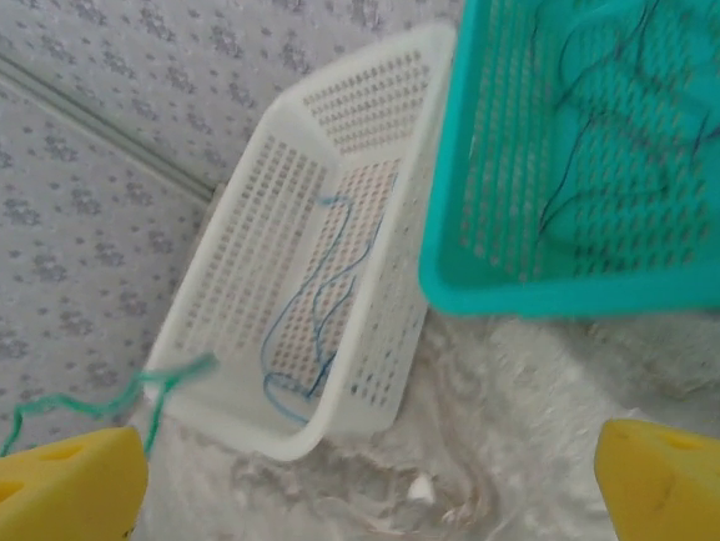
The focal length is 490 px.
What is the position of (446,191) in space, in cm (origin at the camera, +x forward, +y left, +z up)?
(28.8, -5.1, 4.7)

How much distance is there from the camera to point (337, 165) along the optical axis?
0.571m

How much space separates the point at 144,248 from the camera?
0.810 meters

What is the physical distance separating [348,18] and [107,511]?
1.747 feet

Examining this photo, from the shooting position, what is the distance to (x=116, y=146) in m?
0.794

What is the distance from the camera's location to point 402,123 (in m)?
0.482

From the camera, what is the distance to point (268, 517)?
0.413 metres

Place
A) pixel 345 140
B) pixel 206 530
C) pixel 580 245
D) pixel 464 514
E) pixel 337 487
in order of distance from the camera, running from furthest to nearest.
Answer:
pixel 345 140
pixel 206 530
pixel 337 487
pixel 580 245
pixel 464 514

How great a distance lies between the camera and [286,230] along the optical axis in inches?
21.23

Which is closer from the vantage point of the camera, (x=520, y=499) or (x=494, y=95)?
(x=520, y=499)

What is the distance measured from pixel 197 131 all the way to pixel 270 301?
381 mm

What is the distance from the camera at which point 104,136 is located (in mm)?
779

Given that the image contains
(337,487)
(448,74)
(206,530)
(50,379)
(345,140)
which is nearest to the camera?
(448,74)

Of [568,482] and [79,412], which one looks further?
[79,412]

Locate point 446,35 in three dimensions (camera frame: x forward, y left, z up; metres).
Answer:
(0.364, -0.065, 0.178)

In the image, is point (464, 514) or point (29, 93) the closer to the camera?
point (464, 514)

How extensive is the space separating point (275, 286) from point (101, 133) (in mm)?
471

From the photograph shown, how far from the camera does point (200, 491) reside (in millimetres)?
493

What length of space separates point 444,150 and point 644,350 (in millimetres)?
165

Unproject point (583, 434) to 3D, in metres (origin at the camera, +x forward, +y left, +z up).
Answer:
(0.277, -0.128, -0.093)

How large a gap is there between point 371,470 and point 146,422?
39.3 cm

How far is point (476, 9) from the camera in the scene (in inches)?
13.92

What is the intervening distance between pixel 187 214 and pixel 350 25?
49.1 cm
